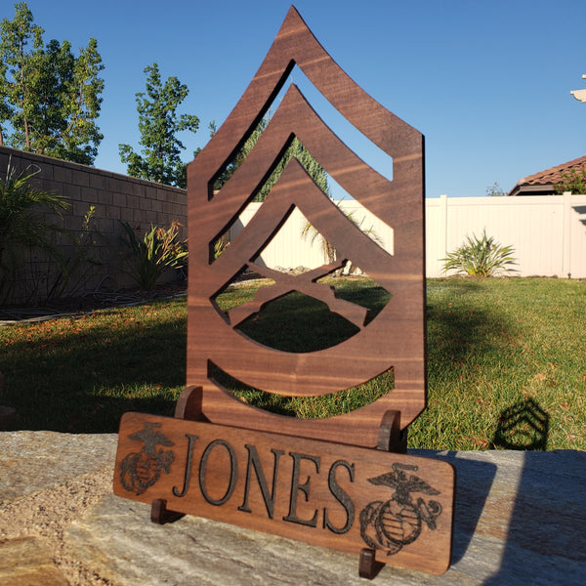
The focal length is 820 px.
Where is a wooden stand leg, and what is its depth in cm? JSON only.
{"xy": [384, 444], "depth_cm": 57.1}
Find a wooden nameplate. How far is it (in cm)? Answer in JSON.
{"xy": [290, 486], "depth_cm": 57.6}
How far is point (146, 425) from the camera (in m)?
0.63
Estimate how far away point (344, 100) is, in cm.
61.4
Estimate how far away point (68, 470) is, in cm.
72.1
